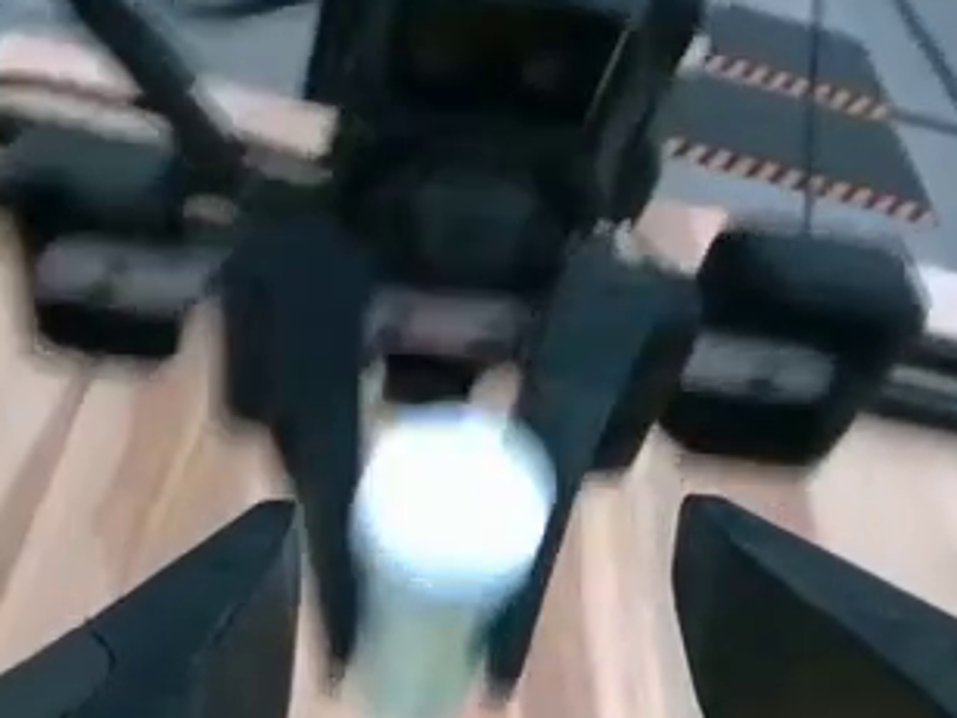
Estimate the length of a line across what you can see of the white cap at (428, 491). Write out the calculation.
Physical size ≈ 2.6 cm
Opposite edges: (366, 471), (542, 530)
Apparent size = √((542 − 366)² + (530 − 471)²) = 186 px
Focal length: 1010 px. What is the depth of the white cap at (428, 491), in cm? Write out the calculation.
Depth = focal length × physical size / apparent size = 1010 × 2.6 / 186 = 14.1 cm
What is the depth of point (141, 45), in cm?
48.7
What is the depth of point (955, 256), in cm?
247.9
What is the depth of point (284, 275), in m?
0.187
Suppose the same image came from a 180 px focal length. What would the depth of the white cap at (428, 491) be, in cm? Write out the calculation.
Depth = focal length × physical size / apparent size = 180 × 2.6 / 186 = 2.5 cm
